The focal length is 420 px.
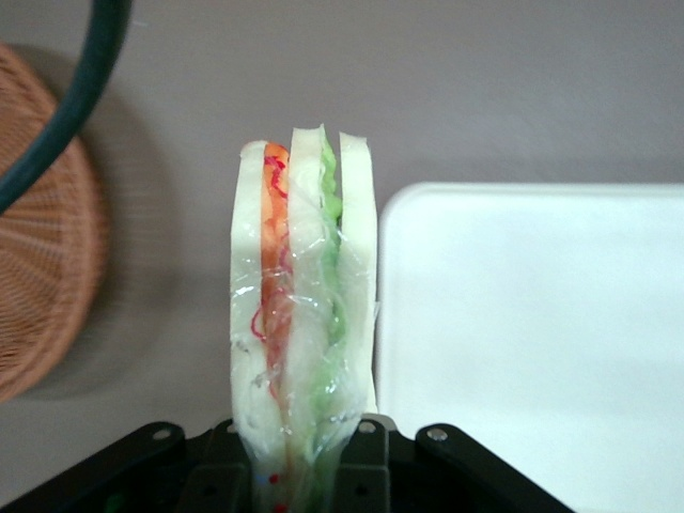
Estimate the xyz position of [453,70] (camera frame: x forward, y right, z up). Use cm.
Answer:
(28.8, 7.6, 13.4)

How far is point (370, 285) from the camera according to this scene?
124 mm

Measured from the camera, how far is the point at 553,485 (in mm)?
319

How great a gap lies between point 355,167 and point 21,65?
267mm

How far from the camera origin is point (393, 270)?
1.014 ft

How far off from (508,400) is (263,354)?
260 millimetres

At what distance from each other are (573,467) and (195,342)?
1.026ft

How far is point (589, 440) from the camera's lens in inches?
12.24

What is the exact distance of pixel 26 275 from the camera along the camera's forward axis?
33.2 cm

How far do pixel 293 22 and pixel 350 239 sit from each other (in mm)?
243

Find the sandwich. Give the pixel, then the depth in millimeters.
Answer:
(304, 310), 116 millimeters

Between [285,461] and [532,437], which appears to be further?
[532,437]

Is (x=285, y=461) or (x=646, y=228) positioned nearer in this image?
(x=285, y=461)

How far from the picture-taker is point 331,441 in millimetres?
108

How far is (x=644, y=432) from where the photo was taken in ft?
1.00

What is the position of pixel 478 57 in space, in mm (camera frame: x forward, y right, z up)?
(285, 92, 142)

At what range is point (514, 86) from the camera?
28.4 centimetres
